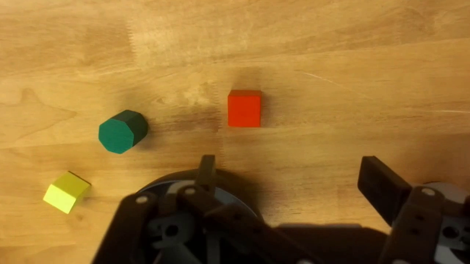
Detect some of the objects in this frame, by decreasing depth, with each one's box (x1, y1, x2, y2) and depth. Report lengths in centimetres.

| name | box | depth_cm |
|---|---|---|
| yellow block | [43, 172, 91, 214] | 32.2 |
| green octagonal block | [98, 110, 148, 154] | 27.7 |
| red cube | [228, 90, 261, 127] | 26.4 |

